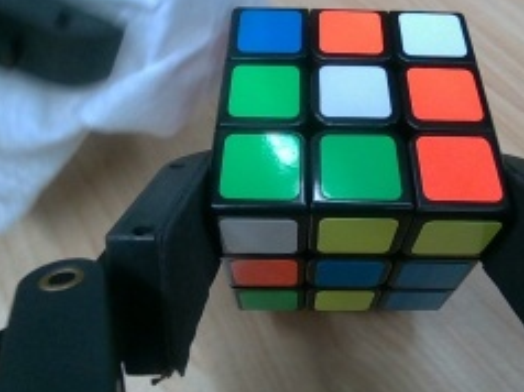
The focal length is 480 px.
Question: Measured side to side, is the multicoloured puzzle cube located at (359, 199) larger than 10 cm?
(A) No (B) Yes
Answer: (A)

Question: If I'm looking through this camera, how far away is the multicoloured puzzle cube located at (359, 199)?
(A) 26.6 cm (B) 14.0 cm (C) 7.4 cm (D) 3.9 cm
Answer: (C)

